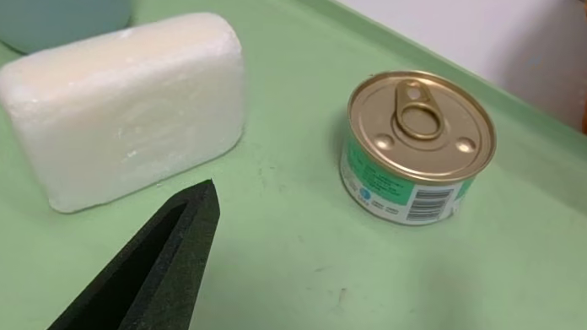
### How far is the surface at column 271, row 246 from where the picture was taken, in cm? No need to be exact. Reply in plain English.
23 cm, roughly.

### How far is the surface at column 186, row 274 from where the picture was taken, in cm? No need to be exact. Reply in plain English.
10 cm, roughly.

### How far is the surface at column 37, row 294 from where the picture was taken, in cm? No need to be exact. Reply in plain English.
21 cm, roughly.

